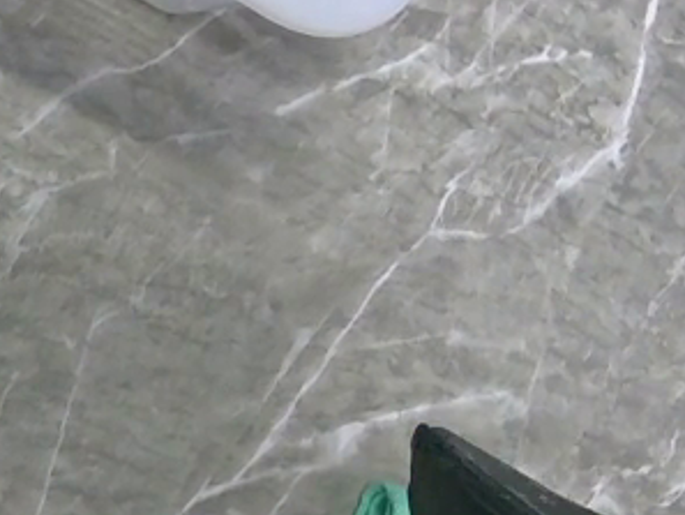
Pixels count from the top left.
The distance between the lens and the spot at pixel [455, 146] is 15.8 inches.
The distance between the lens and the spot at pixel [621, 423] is 17.1 inches.
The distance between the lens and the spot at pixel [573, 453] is 16.5 inches.
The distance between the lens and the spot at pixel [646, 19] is 18.5 inches.
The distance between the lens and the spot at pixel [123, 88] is 12.8 inches.
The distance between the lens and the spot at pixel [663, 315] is 17.9 inches.
